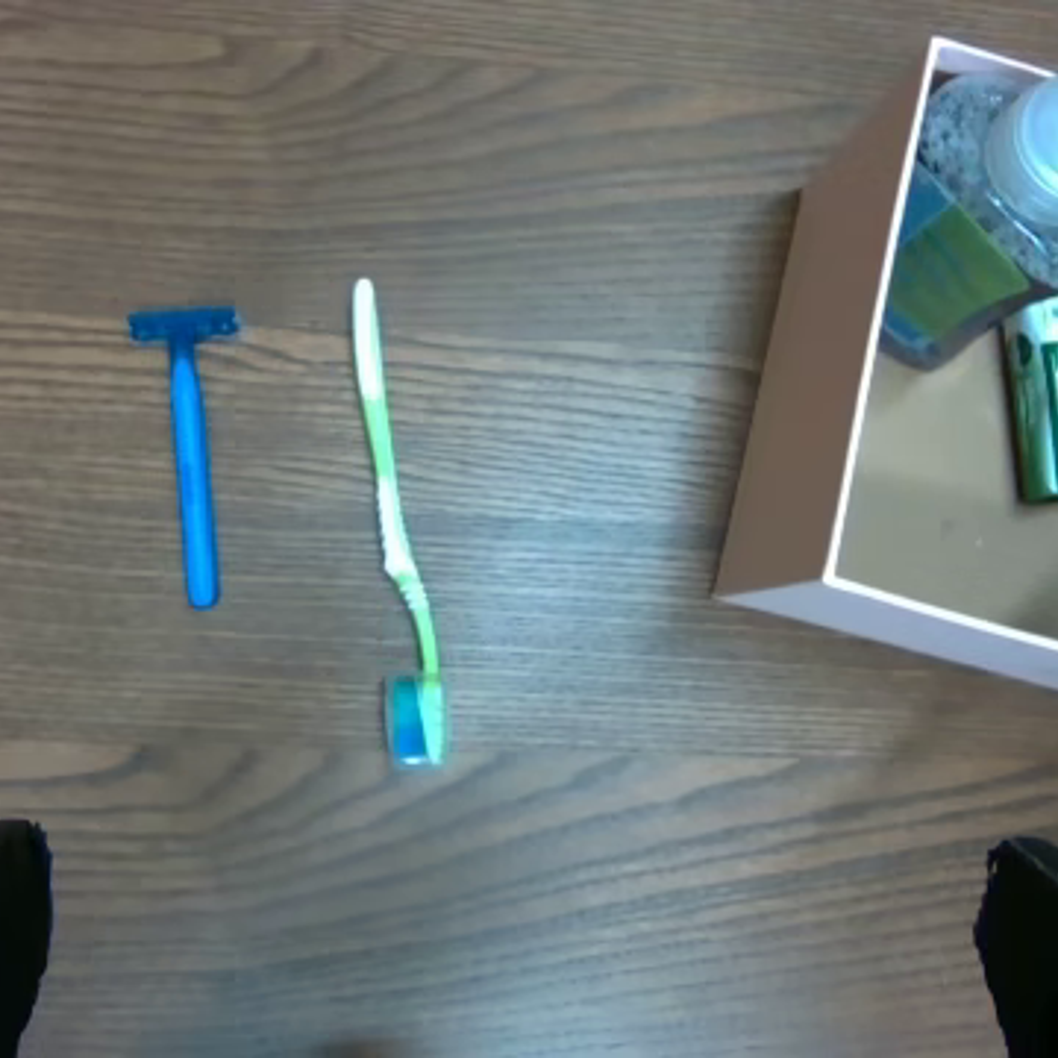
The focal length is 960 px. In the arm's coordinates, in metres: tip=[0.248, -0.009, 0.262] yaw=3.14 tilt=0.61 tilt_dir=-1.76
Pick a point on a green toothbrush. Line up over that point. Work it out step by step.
Green toothbrush: at (415, 692)
Where the gripper would land: (423, 719)
Offset right in the image ≈ -0.003 m
Offset up in the image ≈ 0.010 m
Image right, in the arm's axes = (cos(yaw), sin(yaw)) = (cos(3.14), sin(3.14)) = (-1.000, 0.002)
Image up, in the arm's axes = (-sin(yaw), cos(yaw)) = (-0.002, -1.000)
Move = offset right × image right + offset up × image up = -0.003 × (-1.000, 0.002) + 0.010 × (-0.002, -1.000) = (0.003, -0.010) m
New position = tip + move = (0.248, -0.009) + (0.003, -0.010) = (0.251, -0.019) m
Length of the move = √(0.003² + (-0.010)²) = 0.010 m
Lined up already (within 0.02 m)? 0.010 < 0.02, so yes
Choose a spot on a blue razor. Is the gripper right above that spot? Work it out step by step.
Blue razor: at (180, 327)
Where the gripper would land: (423, 719)
Offset right in the image ≈ -0.096 m
Offset up in the image ≈ 0.146 m
Image right, in the arm's axes = (cos(yaw), sin(yaw)) = (cos(3.14), sin(3.14)) = (-1.000, 0.002)
Image up, in the arm's axes = (-sin(yaw), cos(yaw)) = (-0.002, -1.000)
Move = offset right × image right + offset up × image up = -0.096 × (-1.000, 0.002) + 0.146 × (-0.002, -1.000) = (0.096, -0.146) m
New position = tip + move = (0.248, -0.009) + (0.096, -0.146) = (0.344, -0.155) m
Length of the move = √(0.096² + (-0.146)²) = 0.175 m
Lined up (within 0.02 m)? 0.175 ≥ 0.02, so no
